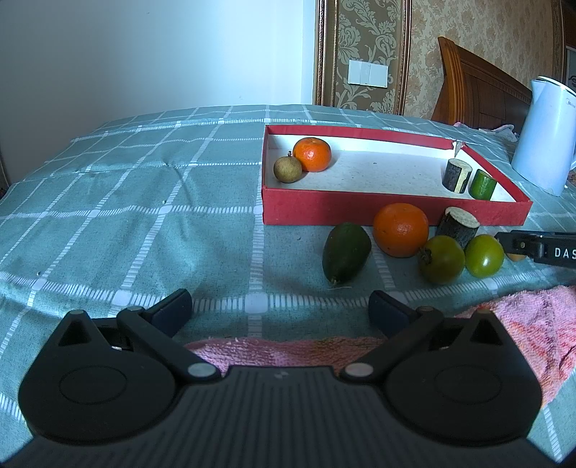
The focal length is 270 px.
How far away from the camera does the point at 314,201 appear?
20.4 centimetres

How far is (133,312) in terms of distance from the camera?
89mm

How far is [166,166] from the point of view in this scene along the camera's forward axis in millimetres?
322

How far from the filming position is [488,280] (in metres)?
0.17

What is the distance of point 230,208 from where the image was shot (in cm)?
24.2

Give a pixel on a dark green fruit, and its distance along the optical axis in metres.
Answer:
(346, 250), 0.163 metres

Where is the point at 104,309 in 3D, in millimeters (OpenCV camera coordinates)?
(-114, 53, 142)

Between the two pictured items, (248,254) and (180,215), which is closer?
(248,254)

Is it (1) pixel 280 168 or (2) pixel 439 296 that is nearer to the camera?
(2) pixel 439 296

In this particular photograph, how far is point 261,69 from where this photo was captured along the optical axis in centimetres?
80.6

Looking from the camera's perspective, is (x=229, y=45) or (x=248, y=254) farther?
(x=229, y=45)

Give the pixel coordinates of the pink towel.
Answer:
(522, 324)

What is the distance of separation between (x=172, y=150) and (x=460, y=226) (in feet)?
1.24

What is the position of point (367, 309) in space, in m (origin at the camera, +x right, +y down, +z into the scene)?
(0.053, 0.050, 0.152)

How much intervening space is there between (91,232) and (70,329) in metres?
0.18

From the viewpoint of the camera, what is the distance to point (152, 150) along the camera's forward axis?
14.77 inches

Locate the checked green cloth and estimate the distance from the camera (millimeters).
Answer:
(144,216), 229 millimeters

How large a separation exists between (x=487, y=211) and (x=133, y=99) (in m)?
0.98

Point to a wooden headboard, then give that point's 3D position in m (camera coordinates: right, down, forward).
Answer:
(479, 90), at (0.997, -0.685, 0.928)

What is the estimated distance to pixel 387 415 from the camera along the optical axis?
43 millimetres

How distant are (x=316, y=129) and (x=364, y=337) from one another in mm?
299
